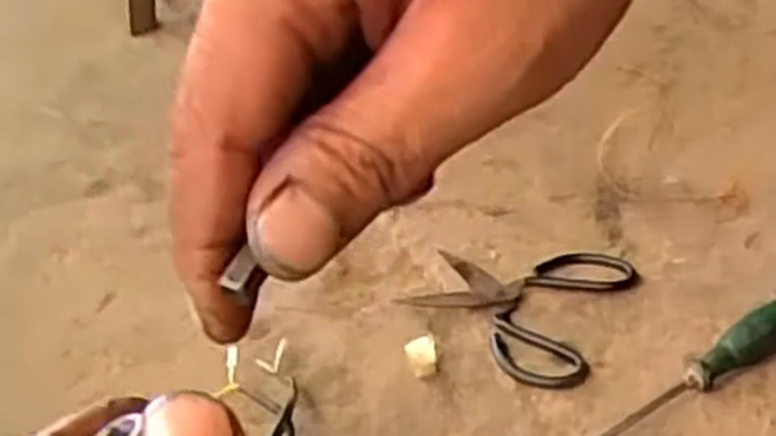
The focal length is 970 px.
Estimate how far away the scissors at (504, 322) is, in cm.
80.6
